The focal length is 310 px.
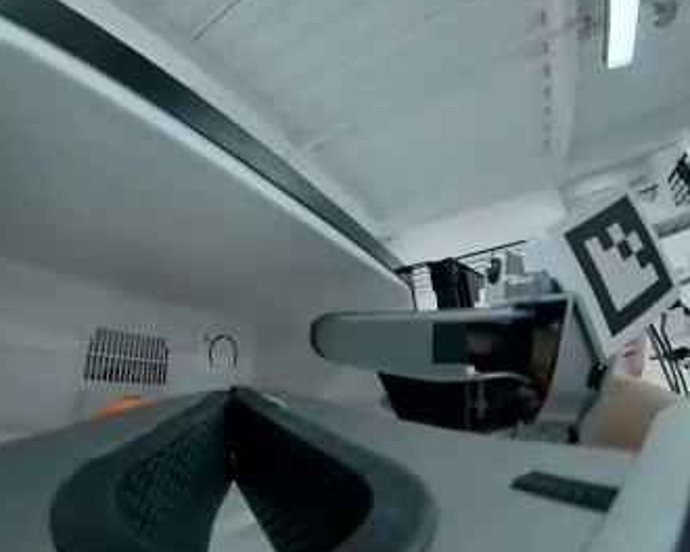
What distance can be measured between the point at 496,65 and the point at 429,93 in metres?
0.500

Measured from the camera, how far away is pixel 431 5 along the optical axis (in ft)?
4.817

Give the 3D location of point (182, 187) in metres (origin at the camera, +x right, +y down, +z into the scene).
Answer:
(-0.070, -0.039, 0.122)

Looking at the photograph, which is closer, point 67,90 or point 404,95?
point 67,90

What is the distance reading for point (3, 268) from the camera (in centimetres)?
14.0

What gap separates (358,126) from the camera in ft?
7.734

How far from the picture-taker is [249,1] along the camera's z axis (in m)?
1.232

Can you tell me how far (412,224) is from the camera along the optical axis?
141.99 inches

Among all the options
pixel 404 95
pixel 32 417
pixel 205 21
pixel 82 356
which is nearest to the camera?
pixel 32 417

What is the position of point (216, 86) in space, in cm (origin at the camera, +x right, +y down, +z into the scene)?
(-68.2, -111.2, 152.9)

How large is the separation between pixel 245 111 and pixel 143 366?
1.953m

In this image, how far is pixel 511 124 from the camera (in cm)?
254.9

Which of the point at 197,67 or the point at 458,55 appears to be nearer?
the point at 197,67

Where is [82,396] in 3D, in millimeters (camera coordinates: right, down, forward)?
(-201, 108, 190)

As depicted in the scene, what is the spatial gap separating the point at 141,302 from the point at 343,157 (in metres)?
2.691

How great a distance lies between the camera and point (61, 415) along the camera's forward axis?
6.73 inches

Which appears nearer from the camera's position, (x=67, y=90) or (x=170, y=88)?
(x=67, y=90)

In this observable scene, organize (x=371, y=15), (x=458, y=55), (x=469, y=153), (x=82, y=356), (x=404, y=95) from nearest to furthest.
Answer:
(x=82, y=356), (x=371, y=15), (x=458, y=55), (x=404, y=95), (x=469, y=153)

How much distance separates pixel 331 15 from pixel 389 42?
413mm

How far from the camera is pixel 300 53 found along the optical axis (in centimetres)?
162.5

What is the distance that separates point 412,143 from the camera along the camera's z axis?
2654mm

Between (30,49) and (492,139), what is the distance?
3.218 m

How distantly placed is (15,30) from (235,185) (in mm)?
104
